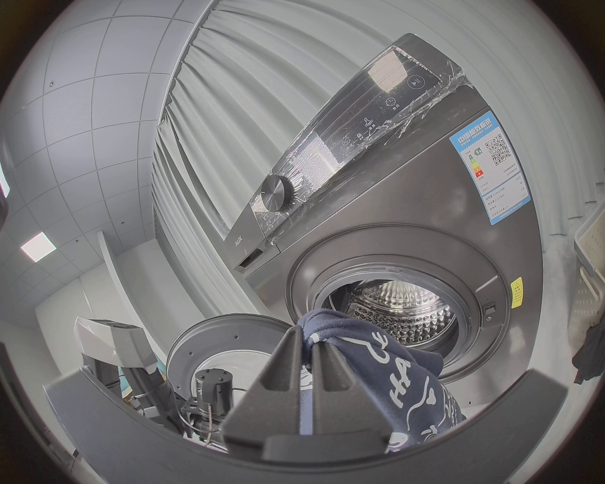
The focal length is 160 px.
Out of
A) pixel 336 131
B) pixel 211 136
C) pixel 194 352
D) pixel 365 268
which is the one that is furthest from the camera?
pixel 211 136

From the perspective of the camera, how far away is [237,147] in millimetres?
952

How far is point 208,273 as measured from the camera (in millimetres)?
1649

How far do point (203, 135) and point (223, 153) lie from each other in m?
0.333

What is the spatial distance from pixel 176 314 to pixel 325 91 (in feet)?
14.385

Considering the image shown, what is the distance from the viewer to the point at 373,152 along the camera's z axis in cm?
16.7

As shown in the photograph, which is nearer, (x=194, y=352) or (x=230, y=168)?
(x=194, y=352)

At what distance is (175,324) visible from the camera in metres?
2.769

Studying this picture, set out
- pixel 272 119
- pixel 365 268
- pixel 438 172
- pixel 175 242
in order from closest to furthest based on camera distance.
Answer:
1. pixel 438 172
2. pixel 365 268
3. pixel 272 119
4. pixel 175 242

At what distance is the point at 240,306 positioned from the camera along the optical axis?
150.2cm

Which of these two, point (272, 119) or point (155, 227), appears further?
point (155, 227)

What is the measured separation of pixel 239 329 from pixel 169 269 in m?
4.192

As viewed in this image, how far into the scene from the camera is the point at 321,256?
0.951 ft

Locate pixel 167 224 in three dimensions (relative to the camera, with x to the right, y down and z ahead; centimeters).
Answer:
(-195.9, -25.0, 193.9)

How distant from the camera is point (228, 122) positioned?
2.934 feet

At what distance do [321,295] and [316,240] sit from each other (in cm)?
12.2

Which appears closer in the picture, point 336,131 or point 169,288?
point 336,131

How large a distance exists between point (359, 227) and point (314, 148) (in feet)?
0.413

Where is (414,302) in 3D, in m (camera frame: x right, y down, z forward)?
(0.404, 0.223, 0.505)

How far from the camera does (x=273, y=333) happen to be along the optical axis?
0.364 metres

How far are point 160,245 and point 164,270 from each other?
62.9cm

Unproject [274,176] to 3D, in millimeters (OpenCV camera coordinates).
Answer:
(-45, -103, 247)

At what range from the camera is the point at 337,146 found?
0.185 metres
